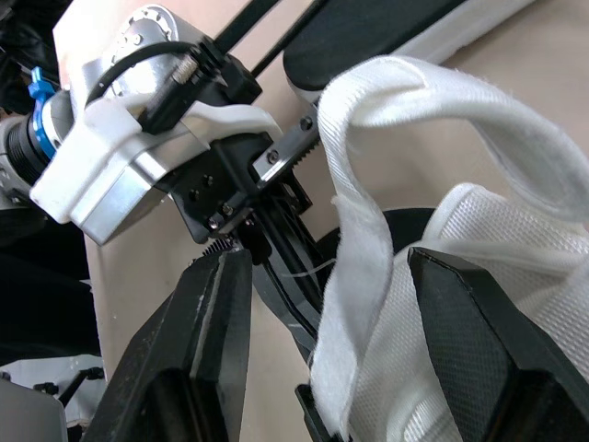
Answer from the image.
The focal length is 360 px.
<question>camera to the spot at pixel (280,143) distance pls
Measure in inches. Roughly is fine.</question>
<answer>6 inches</answer>
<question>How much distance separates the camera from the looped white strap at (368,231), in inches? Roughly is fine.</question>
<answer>4 inches</answer>
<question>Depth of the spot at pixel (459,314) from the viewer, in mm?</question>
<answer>75 millimeters</answer>
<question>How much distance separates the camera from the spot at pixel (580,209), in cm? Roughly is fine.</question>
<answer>9 centimeters</answer>
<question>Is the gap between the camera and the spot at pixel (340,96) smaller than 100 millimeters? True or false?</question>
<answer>True</answer>
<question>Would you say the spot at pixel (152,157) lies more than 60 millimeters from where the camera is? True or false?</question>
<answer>True</answer>
